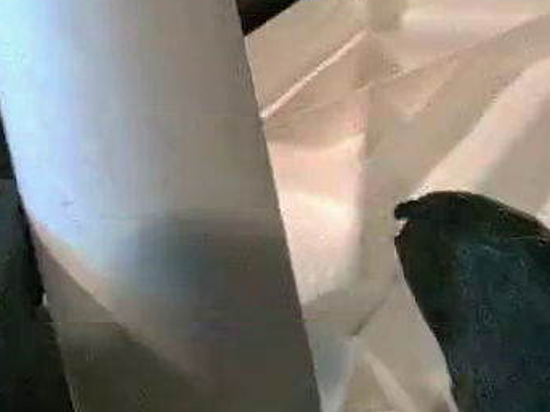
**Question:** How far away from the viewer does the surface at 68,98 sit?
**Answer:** 7.8 cm

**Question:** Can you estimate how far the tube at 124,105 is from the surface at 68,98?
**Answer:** 0.7 cm

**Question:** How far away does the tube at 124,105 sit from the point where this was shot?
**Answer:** 7.8 cm

